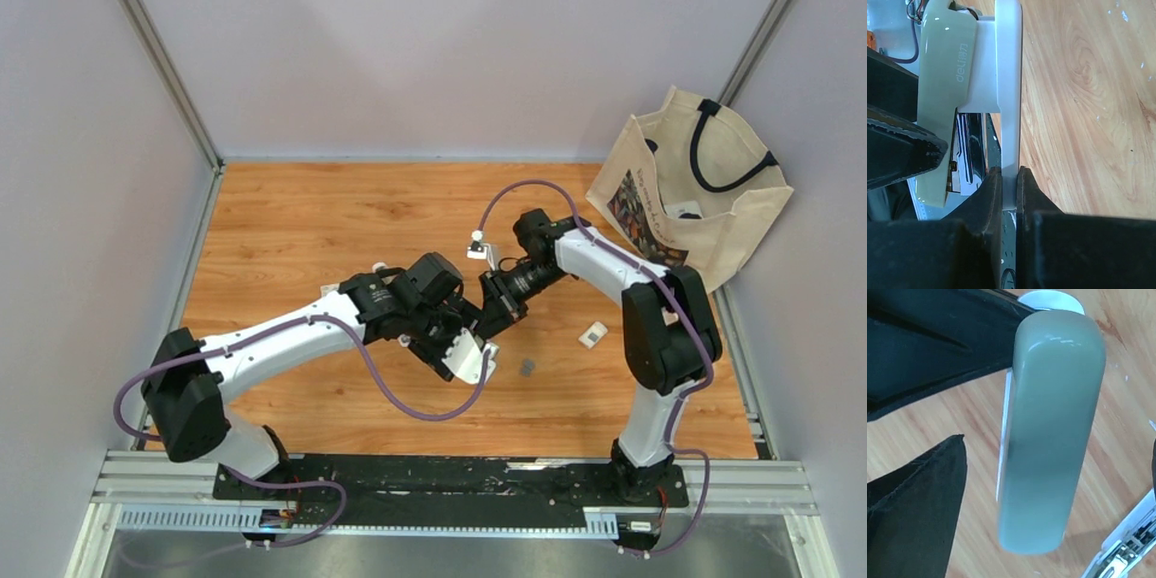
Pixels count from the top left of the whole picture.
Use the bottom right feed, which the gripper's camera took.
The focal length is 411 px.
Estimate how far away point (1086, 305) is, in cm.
27.6
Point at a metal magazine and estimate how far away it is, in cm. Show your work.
Pixel: (1118, 569)
Edge pixels: (1099, 553), (1128, 575)
Apparent span = sqrt((1128 - 1099)^2 + (575 - 553)^2) = 36 px
True span: about 2.7 cm
Distance = focal length * true span / apparent span = 411 * 2.7 / 36 = 30.8 cm
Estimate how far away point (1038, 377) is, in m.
0.119
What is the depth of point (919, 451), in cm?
43.0
